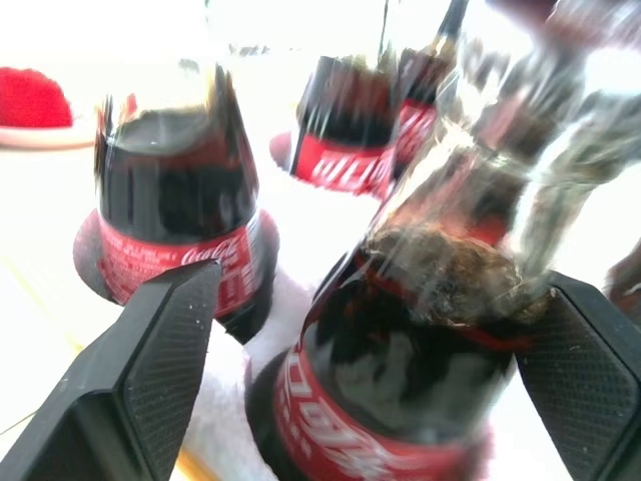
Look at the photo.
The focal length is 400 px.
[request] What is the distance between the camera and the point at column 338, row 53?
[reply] 6.7 inches
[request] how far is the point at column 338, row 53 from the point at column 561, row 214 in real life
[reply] 5.3 inches
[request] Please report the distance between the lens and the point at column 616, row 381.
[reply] 2.4 inches
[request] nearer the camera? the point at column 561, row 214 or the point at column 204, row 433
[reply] The point at column 561, row 214
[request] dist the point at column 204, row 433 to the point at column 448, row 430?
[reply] 2.2 inches
